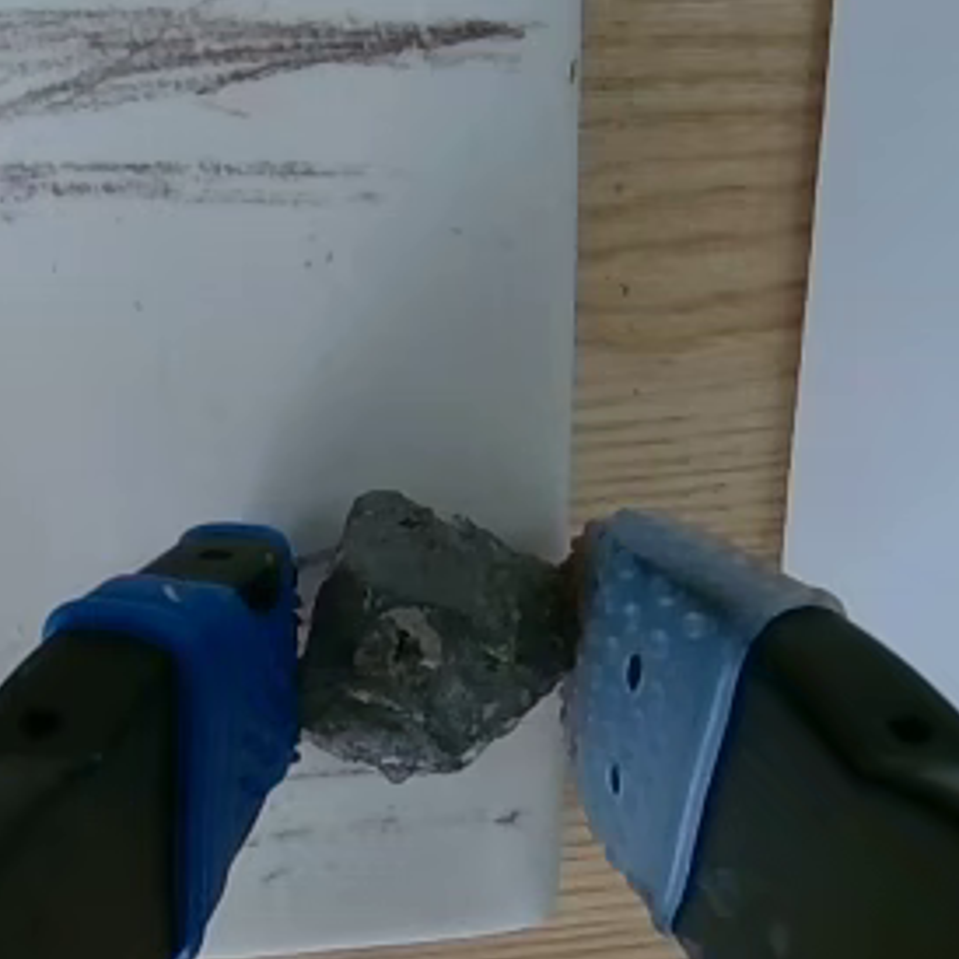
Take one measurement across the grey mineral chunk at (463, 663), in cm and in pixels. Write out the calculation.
Real size: about 2.4 cm
Endpoints: (314, 604), (545, 696)
Size in the image = sqrt((545 - 314)^2 + (696 - 604)^2) = 249 px
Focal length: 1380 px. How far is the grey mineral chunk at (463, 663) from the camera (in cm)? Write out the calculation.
Depth = focal length * real size / size in the image = 1380 * 2.4 / 249 = 13.3 cm
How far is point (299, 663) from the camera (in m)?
0.13
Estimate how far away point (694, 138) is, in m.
0.12
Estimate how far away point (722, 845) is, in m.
0.11
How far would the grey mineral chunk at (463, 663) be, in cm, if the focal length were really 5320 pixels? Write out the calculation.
Depth = focal length * real size / size in the image = 5320 * 2.4 / 249 = 51.3 cm
